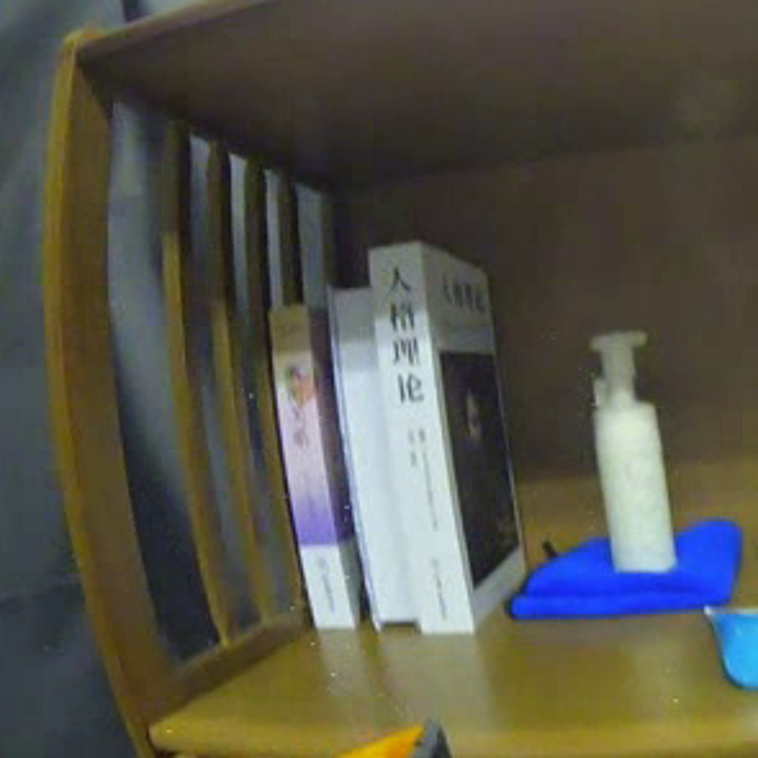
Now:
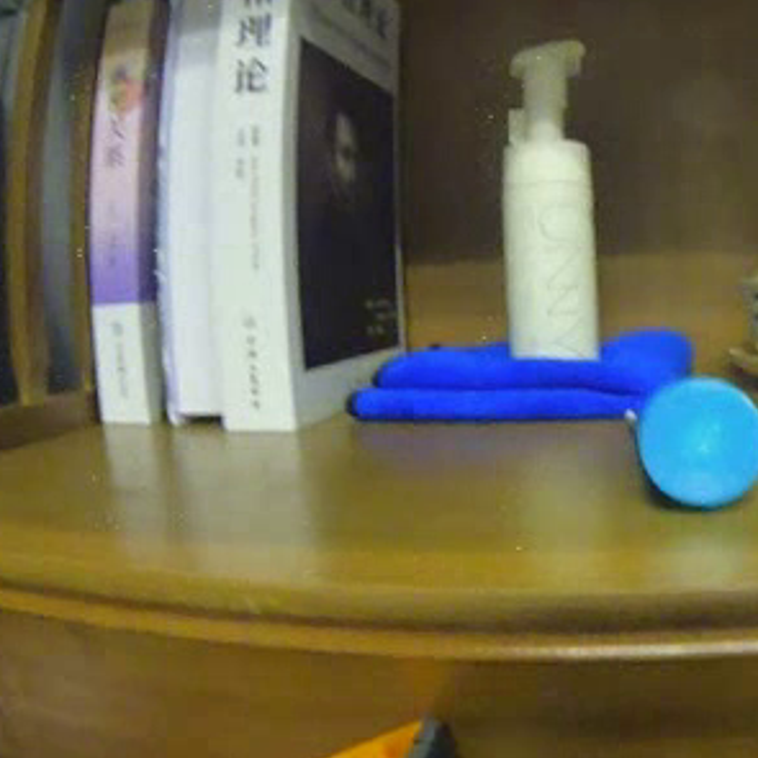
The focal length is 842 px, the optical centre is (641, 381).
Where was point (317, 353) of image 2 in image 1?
[478, 574]
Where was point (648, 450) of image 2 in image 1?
[725, 658]
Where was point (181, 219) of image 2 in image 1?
[367, 490]
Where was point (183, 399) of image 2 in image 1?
[383, 611]
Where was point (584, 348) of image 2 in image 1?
[665, 554]
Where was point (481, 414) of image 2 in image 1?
[601, 613]
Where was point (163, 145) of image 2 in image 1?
[343, 433]
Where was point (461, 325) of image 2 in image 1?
[565, 528]
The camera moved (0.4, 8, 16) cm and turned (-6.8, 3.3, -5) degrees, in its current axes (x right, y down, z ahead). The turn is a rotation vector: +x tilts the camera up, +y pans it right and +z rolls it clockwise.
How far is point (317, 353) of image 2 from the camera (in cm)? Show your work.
In image 1: (478, 574)
Lens distortion: too large to triangulate
Depth ~ 35.4 cm
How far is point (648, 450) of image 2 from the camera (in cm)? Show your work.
In image 1: (725, 658)
Lens distortion: too large to triangulate
Depth ~ 20.6 cm
